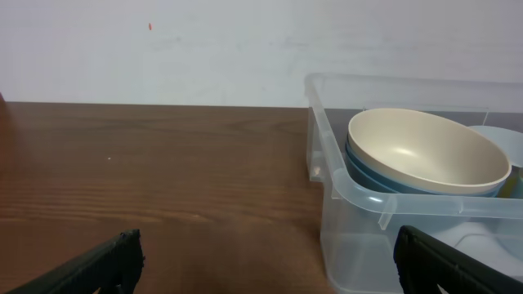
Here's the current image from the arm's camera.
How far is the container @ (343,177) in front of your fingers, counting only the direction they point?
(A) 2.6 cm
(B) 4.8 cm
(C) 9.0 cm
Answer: C
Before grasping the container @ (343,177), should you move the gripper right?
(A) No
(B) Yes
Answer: B
